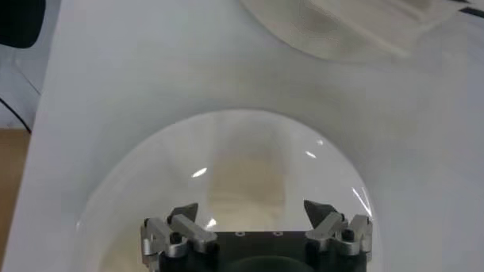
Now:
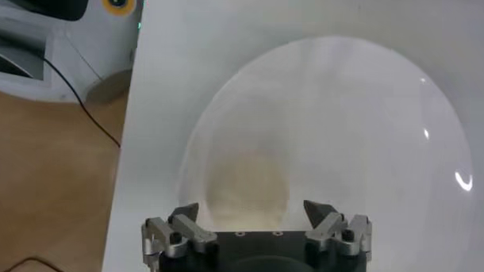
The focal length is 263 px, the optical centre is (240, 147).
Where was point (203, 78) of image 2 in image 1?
[107, 146]
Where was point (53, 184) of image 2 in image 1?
[0, 212]
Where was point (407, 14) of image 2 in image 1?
[320, 81]
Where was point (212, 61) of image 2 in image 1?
[117, 128]
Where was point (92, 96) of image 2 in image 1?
hidden
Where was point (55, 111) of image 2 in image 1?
[7, 135]
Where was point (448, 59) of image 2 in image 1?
[361, 123]
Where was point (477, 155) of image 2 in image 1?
[390, 214]
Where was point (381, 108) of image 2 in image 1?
[291, 174]
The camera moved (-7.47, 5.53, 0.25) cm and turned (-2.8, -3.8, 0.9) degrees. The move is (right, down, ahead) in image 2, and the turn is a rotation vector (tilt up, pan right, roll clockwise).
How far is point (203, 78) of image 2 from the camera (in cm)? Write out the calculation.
Same point in image 1: (107, 146)
Lens distortion: small
With the camera's turn undone = (107, 146) rotated by (2.8, 3.8, -0.9) degrees = (128, 135)
Disparity in x = 128 - 203 = -75 px
Pixels from centre = 128 - 240 = -112 px
Depth = (focal length · move right - pixels from centre · move ahead) / disparity = (263 · (-7.47) - (-112) · 0.25) / (-75) = (-1964.61 - (-28)) / (-75) = -1936.61 / (-75) = 25.8 cm
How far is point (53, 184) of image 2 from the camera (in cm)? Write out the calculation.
Same point in image 1: (0, 212)
Lens distortion: small
With the camera's turn undone = (0, 212) rotated by (2.8, 3.8, -0.9) degrees = (33, 199)
Disparity in x = 33 - 53 = -20 px
Pixels from centre = 33 - 240 = -207 px
Depth = (focal length · move right - pixels from centre · move ahead) / disparity = (263 · (-7.47) - (-207) · 0.25) / (-20) = (-1964.61 - (-51.75)) / (-20) = -1912.86 / (-20) = 95.6 cm
